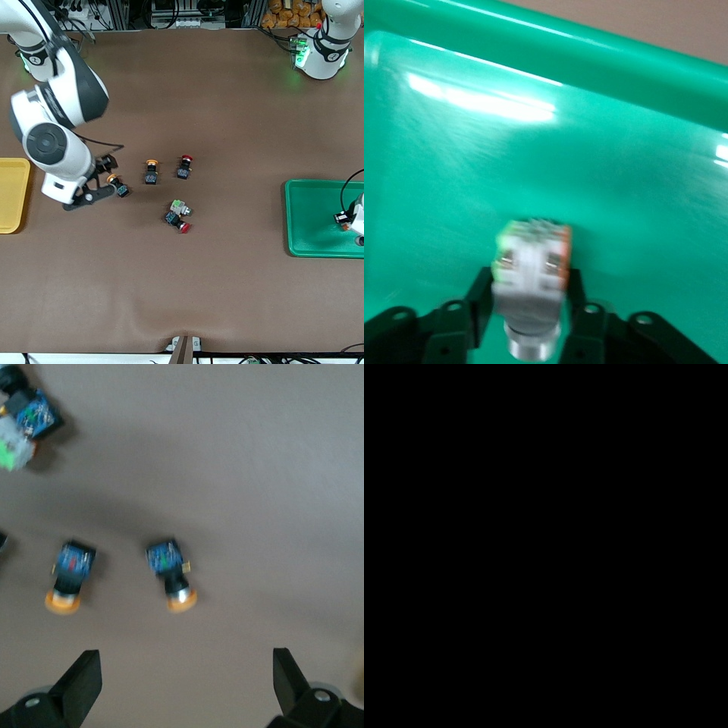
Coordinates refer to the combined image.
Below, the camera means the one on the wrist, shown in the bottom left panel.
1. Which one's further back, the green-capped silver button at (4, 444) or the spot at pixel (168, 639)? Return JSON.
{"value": "spot at pixel (168, 639)"}
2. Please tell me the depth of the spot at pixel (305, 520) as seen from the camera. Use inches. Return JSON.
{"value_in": 12.8}
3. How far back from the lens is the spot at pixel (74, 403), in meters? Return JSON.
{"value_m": 0.311}
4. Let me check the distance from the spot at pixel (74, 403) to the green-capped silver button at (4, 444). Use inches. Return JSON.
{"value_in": 3.1}
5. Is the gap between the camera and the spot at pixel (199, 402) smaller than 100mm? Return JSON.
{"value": false}
